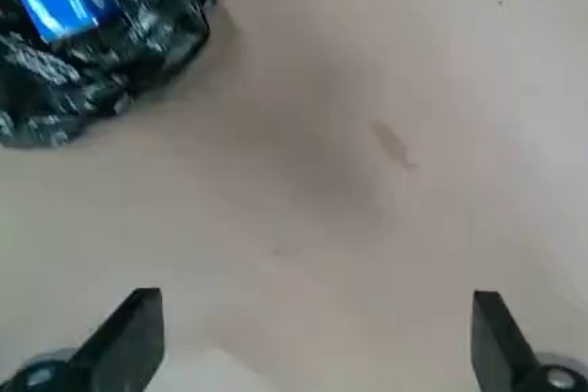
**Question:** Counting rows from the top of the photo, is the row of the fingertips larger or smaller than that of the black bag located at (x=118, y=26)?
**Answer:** larger

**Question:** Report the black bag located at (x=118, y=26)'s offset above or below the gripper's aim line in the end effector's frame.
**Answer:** 10.4 cm up

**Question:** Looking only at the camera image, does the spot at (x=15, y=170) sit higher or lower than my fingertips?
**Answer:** higher

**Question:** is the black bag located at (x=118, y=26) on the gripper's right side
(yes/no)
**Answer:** no

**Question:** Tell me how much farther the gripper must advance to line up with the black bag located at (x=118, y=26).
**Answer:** 36.6 cm

